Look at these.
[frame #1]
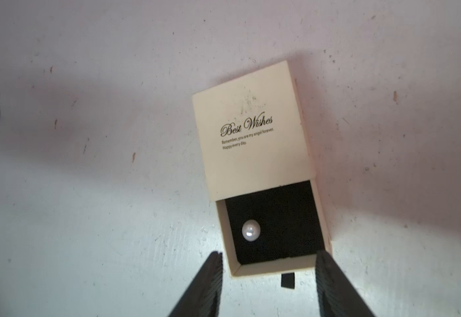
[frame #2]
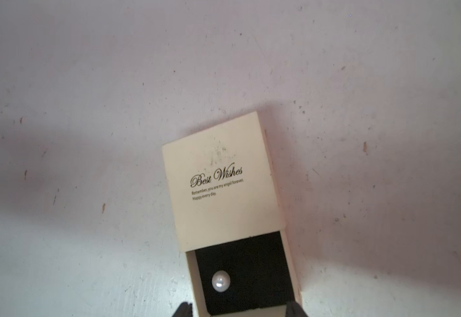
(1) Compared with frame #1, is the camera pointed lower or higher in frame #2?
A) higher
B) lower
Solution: A
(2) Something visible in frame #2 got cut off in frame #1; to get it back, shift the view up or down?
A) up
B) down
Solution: A
